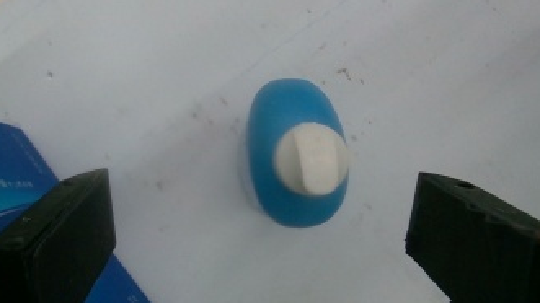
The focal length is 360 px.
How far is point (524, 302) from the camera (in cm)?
6.3
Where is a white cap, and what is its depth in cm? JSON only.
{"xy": [310, 155], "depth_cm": 14.9}
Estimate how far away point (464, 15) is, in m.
0.355
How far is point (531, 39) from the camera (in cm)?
35.3
